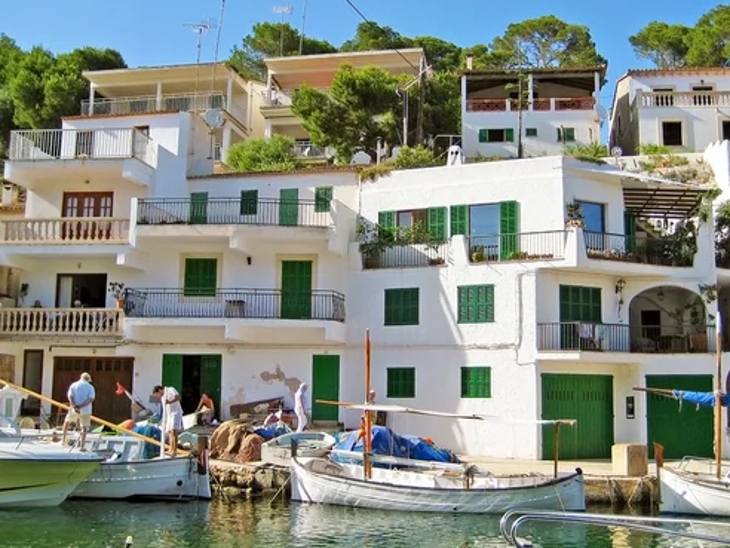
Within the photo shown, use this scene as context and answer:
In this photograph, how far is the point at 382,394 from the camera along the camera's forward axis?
28.7 meters

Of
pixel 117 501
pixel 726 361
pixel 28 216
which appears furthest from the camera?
pixel 28 216

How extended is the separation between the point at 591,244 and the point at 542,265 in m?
2.02

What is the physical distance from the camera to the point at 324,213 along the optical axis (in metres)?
30.8

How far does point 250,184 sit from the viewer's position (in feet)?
105

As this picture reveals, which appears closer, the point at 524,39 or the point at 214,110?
the point at 214,110

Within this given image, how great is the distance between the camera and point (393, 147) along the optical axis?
41.1 metres

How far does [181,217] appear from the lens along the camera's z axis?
31700 mm

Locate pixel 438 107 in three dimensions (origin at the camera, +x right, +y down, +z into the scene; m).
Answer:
(3.84, -8.69, 45.07)

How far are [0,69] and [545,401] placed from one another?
46.1 metres

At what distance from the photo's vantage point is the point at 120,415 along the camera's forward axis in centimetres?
3011

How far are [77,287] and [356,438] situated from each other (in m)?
13.9

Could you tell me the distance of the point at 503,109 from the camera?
41009mm

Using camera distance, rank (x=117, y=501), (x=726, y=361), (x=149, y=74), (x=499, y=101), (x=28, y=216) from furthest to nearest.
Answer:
(x=149, y=74)
(x=499, y=101)
(x=28, y=216)
(x=726, y=361)
(x=117, y=501)

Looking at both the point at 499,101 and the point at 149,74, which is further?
the point at 149,74

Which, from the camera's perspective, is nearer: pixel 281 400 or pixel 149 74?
pixel 281 400

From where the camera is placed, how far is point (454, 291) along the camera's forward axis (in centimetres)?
2807

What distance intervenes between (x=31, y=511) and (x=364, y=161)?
21850mm

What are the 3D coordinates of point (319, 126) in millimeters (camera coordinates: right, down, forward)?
(-2137, -6954, 40996)

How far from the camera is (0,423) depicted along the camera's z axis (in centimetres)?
2200

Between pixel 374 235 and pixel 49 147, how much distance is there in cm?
1265

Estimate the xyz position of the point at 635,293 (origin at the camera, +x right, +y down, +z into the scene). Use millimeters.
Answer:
(8866, 632, 28088)

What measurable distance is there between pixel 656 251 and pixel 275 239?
1278cm
